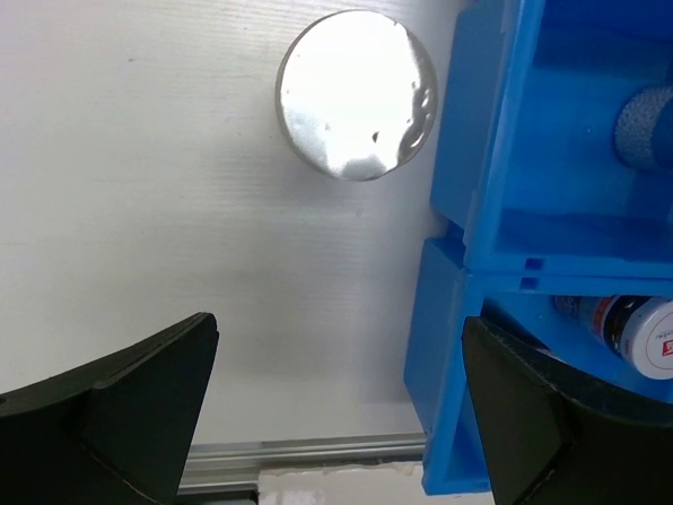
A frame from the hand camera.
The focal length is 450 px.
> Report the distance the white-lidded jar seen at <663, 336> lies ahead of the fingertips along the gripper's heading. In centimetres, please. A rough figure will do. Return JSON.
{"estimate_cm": 7}
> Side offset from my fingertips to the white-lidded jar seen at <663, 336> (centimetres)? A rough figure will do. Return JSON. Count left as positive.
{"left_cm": -20}
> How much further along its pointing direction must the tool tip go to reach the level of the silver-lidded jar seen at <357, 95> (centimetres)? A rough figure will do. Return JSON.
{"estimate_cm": 6}
